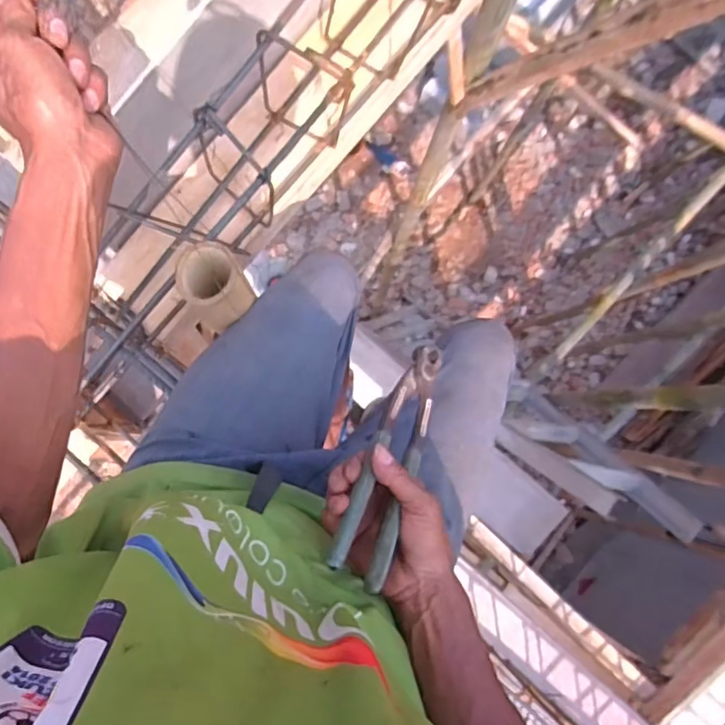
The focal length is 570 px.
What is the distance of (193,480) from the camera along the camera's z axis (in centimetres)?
48.1

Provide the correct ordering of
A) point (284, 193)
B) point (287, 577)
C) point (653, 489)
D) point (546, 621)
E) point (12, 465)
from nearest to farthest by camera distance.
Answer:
point (12, 465)
point (287, 577)
point (284, 193)
point (546, 621)
point (653, 489)

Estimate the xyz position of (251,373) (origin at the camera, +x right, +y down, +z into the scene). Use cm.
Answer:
(-11.1, 1.3, 54.8)

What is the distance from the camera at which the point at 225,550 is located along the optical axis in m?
0.34

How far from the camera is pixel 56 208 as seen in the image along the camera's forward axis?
0.33 m

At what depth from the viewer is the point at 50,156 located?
32.8cm

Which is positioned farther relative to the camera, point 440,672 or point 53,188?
point 440,672

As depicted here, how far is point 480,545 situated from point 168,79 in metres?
0.97

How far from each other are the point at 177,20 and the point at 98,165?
14.75 inches

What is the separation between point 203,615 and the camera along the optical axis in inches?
10.66

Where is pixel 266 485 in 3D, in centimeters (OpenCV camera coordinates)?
(-8.1, 10.2, 45.2)

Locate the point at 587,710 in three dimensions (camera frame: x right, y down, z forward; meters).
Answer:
(0.423, 0.667, 1.081)

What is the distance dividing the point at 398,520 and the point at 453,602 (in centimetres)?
7.3

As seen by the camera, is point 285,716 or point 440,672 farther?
point 440,672

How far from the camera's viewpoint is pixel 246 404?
21.15 inches

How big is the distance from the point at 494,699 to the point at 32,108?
1.620 ft

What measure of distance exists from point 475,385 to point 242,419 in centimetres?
25.6

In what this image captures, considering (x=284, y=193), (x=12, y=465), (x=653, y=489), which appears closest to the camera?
(x=12, y=465)

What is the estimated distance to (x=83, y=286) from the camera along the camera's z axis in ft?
1.15

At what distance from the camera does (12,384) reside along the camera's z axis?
0.31 m

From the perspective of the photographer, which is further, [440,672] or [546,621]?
[546,621]

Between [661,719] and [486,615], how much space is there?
39.3cm

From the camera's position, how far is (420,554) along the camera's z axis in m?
0.42
